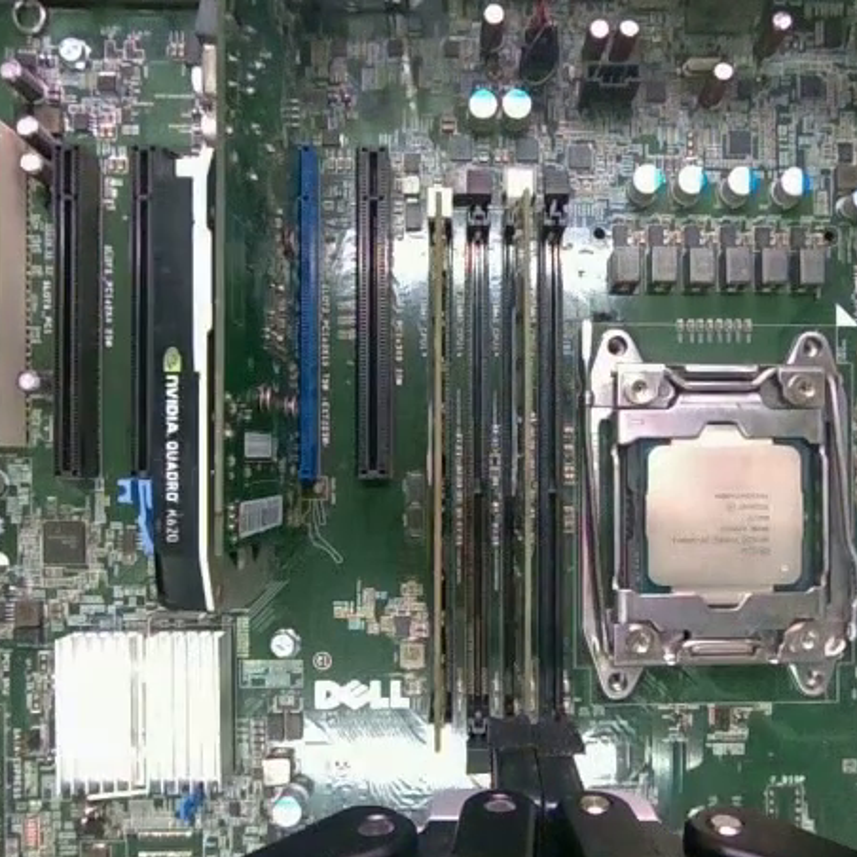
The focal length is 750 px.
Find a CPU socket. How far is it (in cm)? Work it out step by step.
Location: (725, 501)
Opposite edges: (718, 365), (721, 665)
Span in pixels = √((721 - 718)² + (665 - 365)²) = 300 px
Actual span ≈ 8.3 cm
Depth = focal length · actual span / span in pixels = 750 · 8.3 / 300 = 20.8 cm
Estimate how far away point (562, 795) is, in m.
0.122
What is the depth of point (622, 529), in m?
0.208
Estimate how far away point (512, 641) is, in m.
0.208
